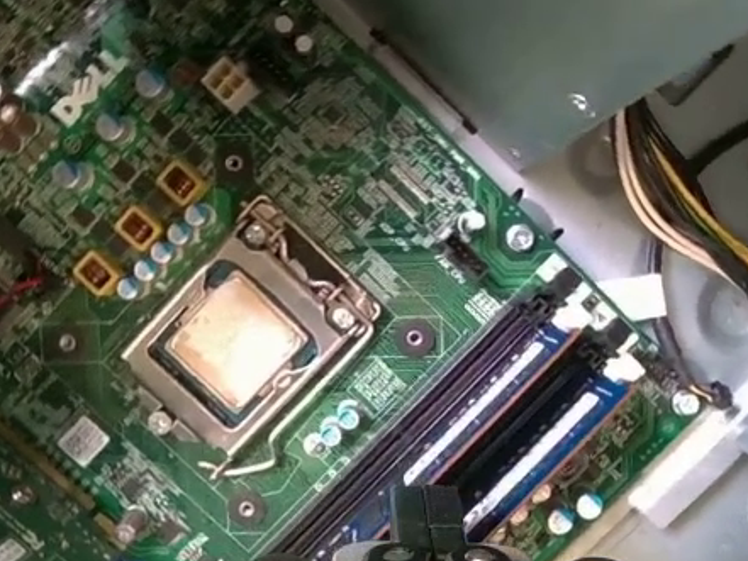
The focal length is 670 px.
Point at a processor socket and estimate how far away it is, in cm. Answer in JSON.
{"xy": [273, 314], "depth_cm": 19.9}
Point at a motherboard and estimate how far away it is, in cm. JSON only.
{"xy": [240, 304], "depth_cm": 19.9}
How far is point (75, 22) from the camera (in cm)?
19.6
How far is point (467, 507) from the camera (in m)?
0.189
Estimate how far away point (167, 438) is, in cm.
20.8
